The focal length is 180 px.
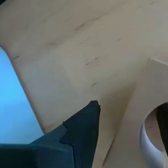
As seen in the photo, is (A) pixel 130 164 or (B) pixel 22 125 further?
(B) pixel 22 125

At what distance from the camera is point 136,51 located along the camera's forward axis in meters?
0.109

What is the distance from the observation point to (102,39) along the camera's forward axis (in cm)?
11.7

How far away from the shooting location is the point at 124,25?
111mm

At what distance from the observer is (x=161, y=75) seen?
0.289 ft

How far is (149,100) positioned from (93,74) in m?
0.044

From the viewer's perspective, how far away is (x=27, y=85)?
5.63 inches

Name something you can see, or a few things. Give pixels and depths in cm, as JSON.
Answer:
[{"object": "tan wooden block", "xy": [142, 102], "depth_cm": 9.3}]

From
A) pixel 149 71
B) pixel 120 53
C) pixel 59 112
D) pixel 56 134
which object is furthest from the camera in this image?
pixel 59 112

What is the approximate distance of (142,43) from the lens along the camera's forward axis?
0.107m

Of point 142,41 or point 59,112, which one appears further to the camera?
point 59,112

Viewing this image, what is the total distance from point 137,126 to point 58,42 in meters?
0.078

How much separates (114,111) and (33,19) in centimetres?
9.0

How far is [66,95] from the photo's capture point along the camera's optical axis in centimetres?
13.1

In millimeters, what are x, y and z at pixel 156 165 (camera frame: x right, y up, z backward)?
(42, -48, -101)

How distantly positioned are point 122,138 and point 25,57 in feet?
0.306

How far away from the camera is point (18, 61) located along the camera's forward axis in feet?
0.475

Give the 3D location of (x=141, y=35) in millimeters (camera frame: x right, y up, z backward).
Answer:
(36, 30, -107)
